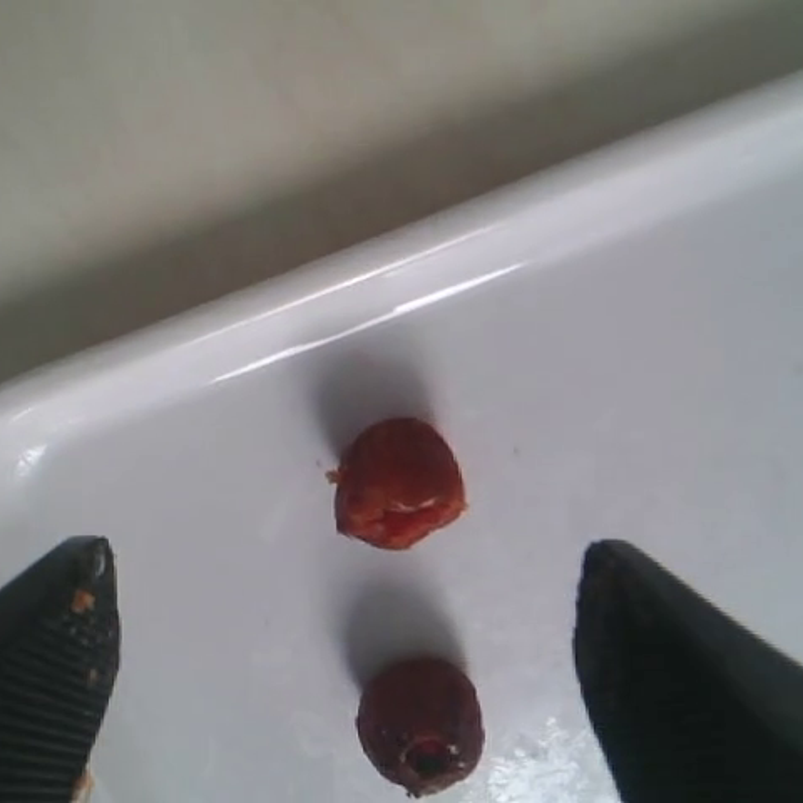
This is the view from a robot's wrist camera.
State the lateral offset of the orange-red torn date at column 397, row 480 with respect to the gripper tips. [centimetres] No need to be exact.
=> 1 cm right.
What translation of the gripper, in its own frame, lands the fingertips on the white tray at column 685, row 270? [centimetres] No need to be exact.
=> 7 cm right / 3 cm up / 6 cm forward.
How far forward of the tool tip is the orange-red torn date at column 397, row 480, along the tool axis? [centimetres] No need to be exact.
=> Approximately 4 cm.
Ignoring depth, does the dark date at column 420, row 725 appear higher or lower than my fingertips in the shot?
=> Lower.
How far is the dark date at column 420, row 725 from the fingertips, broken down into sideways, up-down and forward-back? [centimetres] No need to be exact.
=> 2 cm right / 6 cm down / 4 cm forward.
